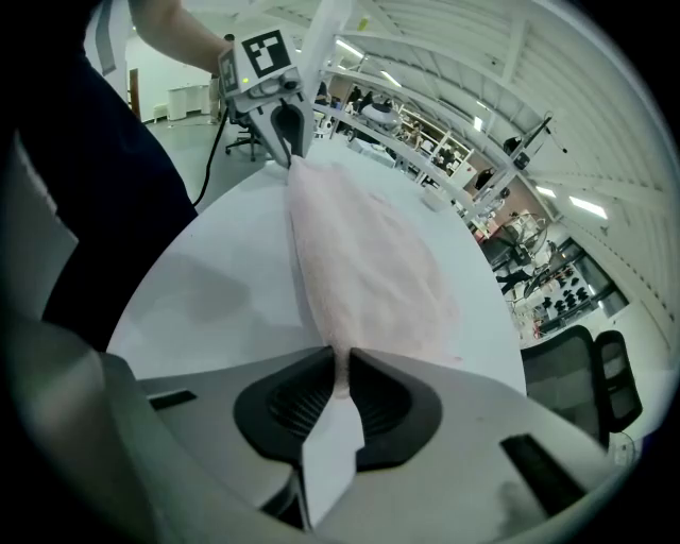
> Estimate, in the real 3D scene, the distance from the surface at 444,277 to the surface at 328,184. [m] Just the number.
0.27
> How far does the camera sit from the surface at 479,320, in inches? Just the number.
10
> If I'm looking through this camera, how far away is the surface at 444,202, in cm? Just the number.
42
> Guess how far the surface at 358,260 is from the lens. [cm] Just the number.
18
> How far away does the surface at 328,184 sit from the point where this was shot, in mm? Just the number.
265
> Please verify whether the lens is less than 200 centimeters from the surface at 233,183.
Yep.
